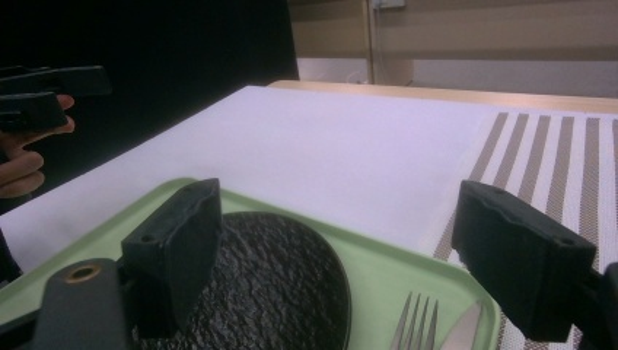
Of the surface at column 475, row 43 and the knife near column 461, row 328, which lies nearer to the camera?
The knife near column 461, row 328.

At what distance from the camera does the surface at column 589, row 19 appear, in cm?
116.9 centimetres.

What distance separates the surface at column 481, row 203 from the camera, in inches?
3.4 inches.

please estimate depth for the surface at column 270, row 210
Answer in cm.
32.0 centimetres.

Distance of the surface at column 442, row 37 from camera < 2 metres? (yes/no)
Yes.

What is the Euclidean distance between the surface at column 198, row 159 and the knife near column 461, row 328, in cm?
38.2 centimetres.

